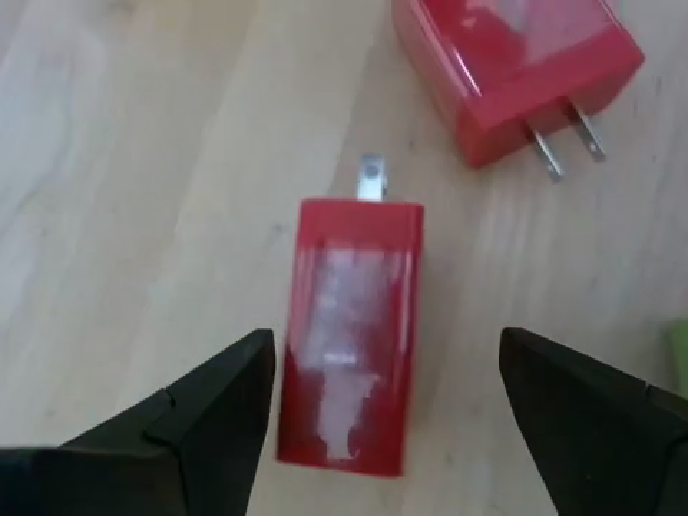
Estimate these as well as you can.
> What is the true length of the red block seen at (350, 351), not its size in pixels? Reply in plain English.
Measured along its longest side, the red block seen at (350, 351) is about 2.3 in.
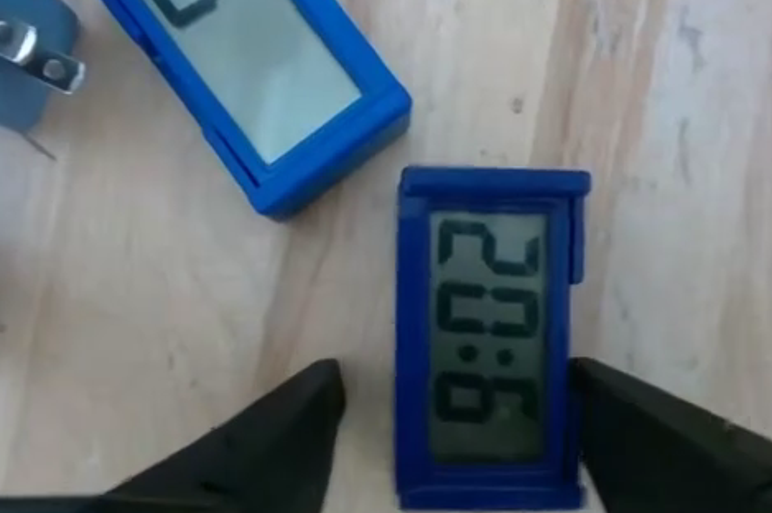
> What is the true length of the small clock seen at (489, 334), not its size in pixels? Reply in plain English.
Measured along its longest side, the small clock seen at (489, 334) is about 2.2 in.
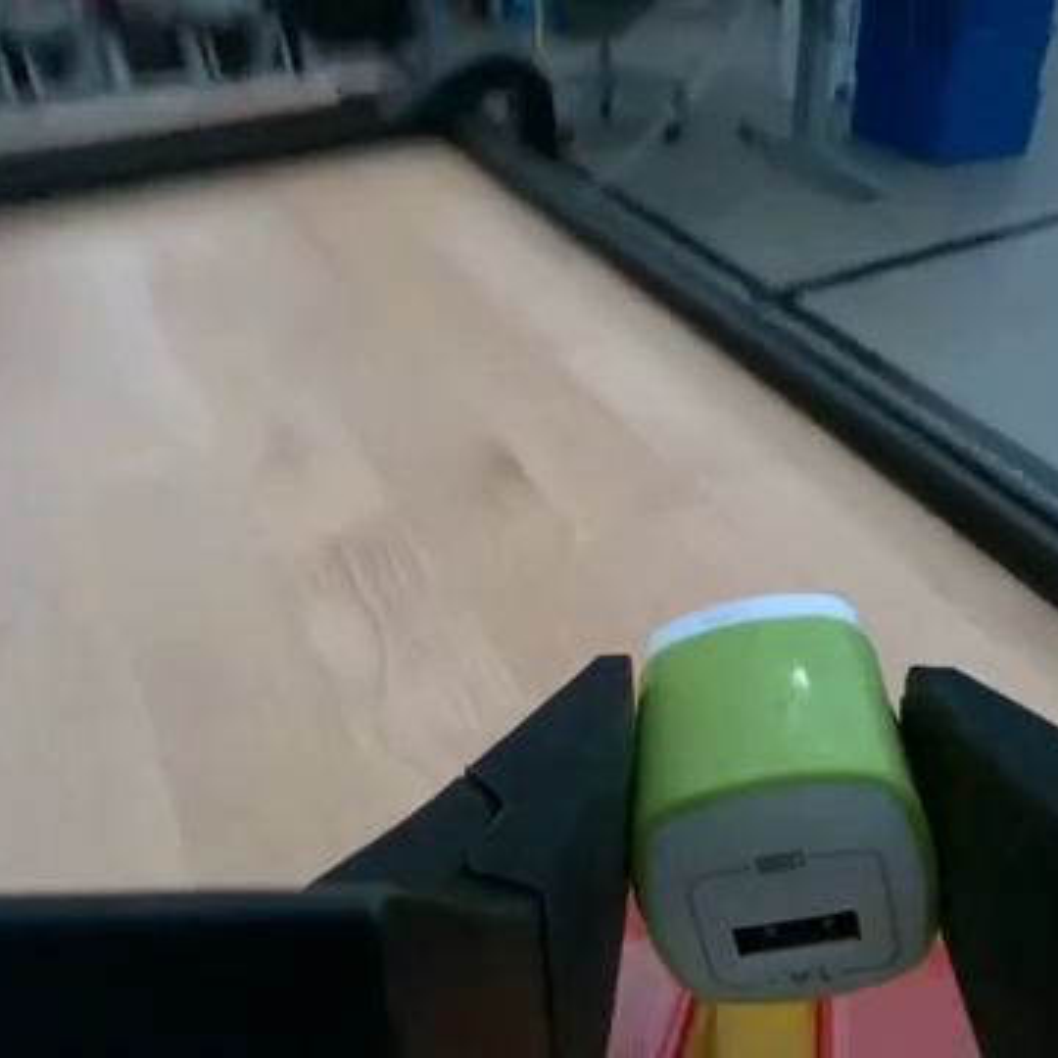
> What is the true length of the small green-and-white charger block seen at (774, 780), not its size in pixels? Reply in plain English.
Measured along its longest side, the small green-and-white charger block seen at (774, 780) is about 1.6 in.
